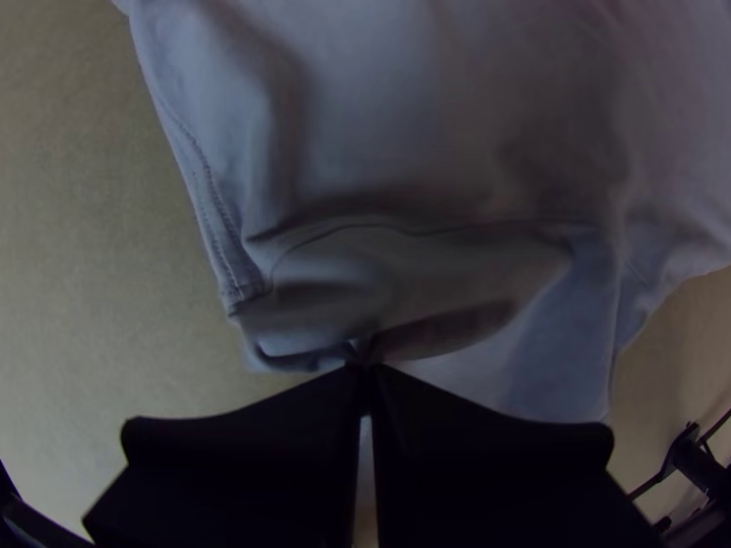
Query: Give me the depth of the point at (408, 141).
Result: 11.9 cm
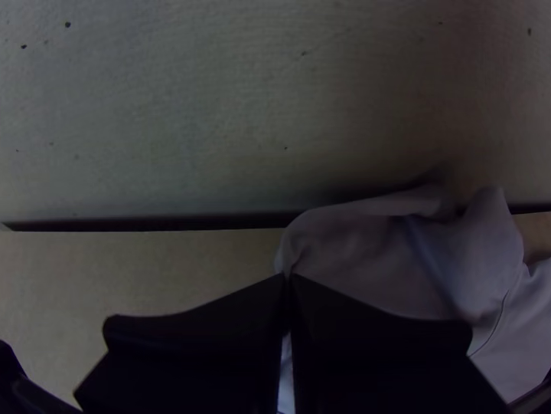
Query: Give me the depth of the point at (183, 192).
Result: 16.0 cm
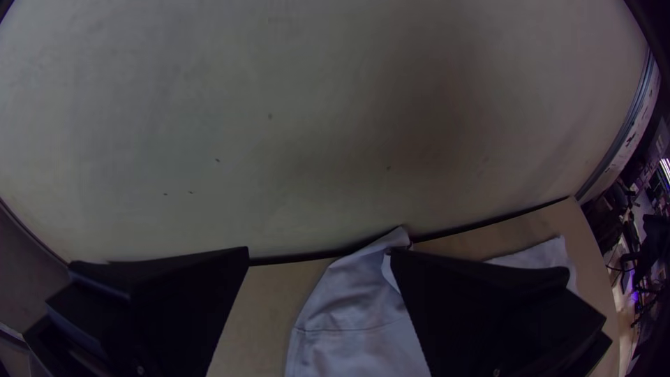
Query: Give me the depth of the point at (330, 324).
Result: 26.5 cm
